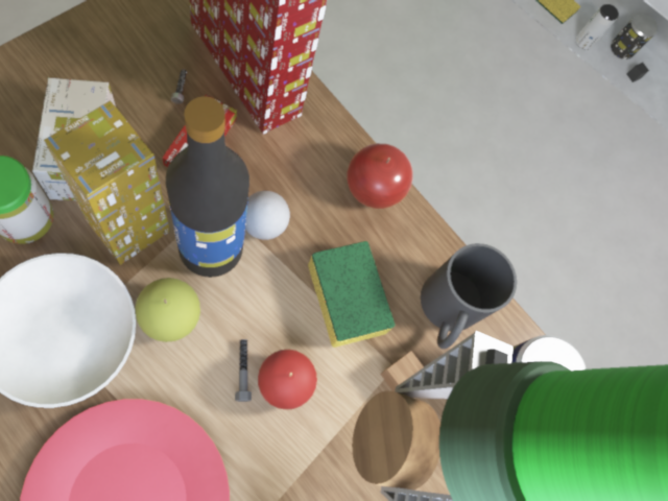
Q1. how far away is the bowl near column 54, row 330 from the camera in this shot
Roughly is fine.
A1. 693 mm.

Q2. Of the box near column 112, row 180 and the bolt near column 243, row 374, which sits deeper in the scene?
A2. That would be the bolt.

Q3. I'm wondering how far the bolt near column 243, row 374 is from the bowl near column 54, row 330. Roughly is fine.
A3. It comes to 212 mm.

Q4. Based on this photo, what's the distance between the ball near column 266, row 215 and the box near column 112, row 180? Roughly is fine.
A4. I get 205 mm.

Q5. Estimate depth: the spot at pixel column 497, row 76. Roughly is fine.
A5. Its depth is about 1814 mm.

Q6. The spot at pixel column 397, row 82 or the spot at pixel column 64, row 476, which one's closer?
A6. The closer one is the spot at pixel column 64, row 476.

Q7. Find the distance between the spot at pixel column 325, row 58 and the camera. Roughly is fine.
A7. It's 1744 mm away.

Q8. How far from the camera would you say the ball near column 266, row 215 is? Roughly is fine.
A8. I'd estimate 723 mm.

